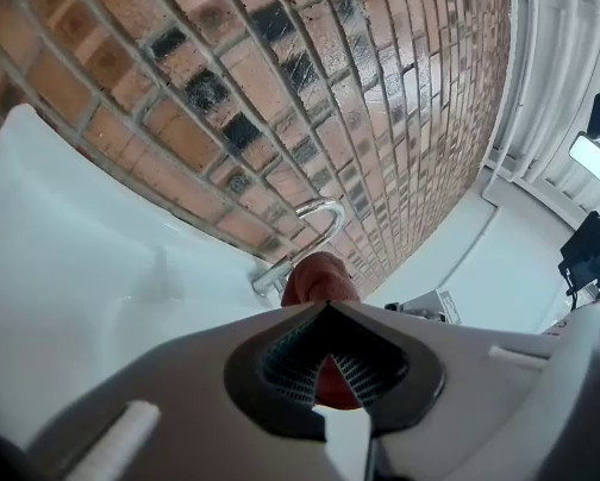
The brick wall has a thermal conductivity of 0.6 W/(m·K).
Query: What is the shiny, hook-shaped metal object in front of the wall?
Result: a faucet
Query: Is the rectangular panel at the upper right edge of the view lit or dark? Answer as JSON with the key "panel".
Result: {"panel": "lit"}
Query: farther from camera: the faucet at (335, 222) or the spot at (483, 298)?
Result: Looks like the spot at (483, 298).
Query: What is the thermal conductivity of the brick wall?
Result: The brick wall's thermal conductivity is 0.6 W/(m·K).
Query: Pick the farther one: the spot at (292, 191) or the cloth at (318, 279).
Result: The spot at (292, 191) is deeper.
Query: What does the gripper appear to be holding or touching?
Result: It appears to be holding a soft, reddish item that looks like a cloth.
